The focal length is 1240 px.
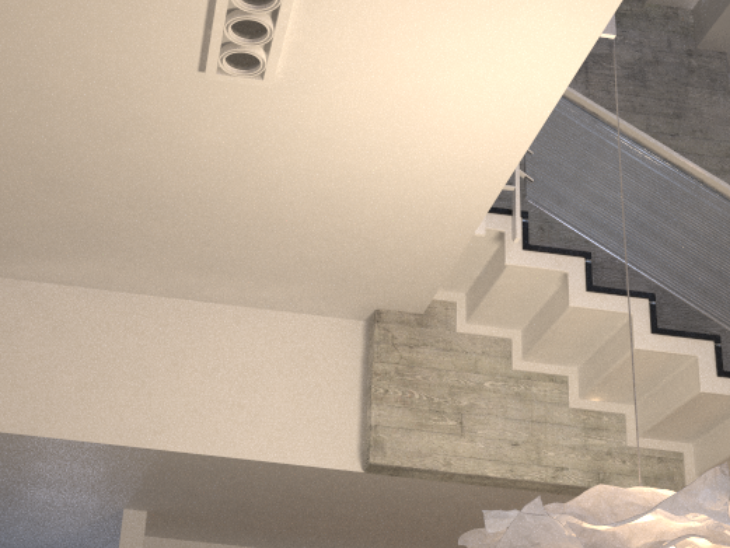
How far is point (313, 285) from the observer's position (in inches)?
244

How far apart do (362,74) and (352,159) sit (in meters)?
0.60

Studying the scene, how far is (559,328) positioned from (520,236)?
60 cm

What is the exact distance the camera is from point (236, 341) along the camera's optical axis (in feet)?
20.9

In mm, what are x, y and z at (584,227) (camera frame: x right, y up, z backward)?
(1002, 212, -5812)

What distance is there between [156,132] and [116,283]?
5.02 ft

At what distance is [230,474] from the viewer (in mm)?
6379

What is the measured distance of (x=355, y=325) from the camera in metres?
6.56

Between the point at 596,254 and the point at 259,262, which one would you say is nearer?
the point at 259,262

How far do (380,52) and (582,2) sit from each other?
2.35 feet

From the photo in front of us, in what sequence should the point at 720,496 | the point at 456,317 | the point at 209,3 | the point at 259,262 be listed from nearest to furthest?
1. the point at 720,496
2. the point at 209,3
3. the point at 259,262
4. the point at 456,317

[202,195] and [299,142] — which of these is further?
[202,195]

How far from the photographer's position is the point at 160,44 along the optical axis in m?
4.40

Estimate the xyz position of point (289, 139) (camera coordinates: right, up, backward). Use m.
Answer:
(-0.30, 0.54, -4.96)

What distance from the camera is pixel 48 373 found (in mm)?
6098

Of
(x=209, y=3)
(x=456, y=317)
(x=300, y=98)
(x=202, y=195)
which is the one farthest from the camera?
(x=456, y=317)

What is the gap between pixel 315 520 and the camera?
7144 mm

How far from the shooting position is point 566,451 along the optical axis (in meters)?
6.30

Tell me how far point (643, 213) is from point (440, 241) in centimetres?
97

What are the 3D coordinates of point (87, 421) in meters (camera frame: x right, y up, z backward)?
(-1.37, -0.73, -6.04)

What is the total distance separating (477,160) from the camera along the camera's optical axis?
5.06 meters

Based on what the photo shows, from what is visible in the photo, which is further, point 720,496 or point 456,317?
point 456,317

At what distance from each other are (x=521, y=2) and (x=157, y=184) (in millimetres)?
1903
